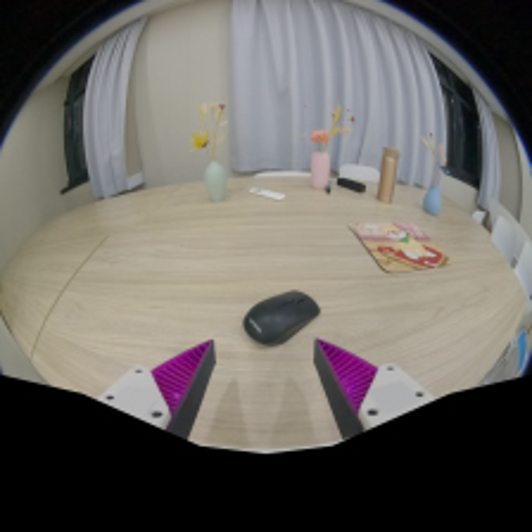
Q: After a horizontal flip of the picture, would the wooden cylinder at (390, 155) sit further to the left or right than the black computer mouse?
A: left
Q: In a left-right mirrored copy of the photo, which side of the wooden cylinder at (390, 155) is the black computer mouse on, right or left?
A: right
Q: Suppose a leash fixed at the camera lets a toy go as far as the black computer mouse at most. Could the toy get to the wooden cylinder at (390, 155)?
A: no
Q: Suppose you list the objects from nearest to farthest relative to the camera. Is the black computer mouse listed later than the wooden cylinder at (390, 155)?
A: no
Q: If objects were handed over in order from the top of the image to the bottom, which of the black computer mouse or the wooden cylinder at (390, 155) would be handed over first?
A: the wooden cylinder
